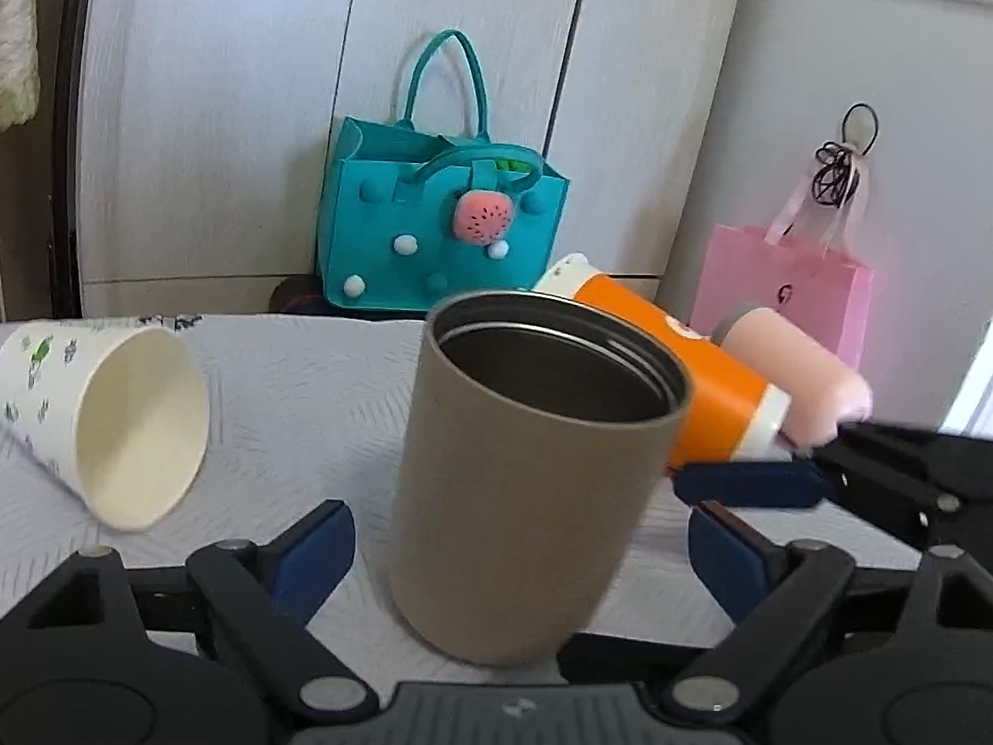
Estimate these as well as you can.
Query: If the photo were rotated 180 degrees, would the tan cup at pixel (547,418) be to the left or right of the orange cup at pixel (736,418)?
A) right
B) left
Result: A
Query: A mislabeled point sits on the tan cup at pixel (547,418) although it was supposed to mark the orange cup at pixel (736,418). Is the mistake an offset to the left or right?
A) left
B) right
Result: A
